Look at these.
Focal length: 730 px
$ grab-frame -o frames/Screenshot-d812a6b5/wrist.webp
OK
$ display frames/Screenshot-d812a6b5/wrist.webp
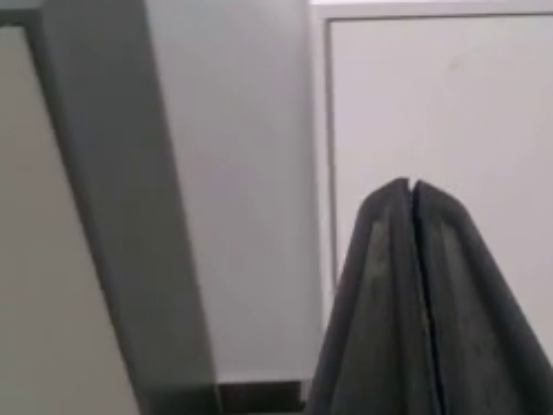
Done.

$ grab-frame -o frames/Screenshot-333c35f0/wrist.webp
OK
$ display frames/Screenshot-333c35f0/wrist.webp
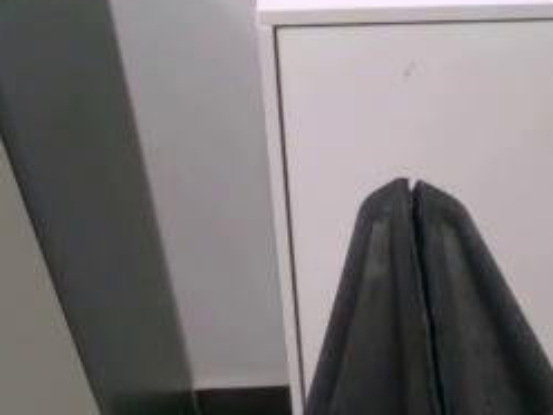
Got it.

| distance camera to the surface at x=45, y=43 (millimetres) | 573 |
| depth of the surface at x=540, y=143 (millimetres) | 506 |
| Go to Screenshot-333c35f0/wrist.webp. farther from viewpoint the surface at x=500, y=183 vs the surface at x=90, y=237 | surface at x=90, y=237 |
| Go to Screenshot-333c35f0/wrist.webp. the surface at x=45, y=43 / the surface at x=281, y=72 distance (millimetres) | 202 |
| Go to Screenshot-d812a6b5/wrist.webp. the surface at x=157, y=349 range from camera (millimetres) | 748 |
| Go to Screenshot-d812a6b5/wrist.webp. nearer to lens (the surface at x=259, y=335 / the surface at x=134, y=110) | surface at x=134, y=110 |
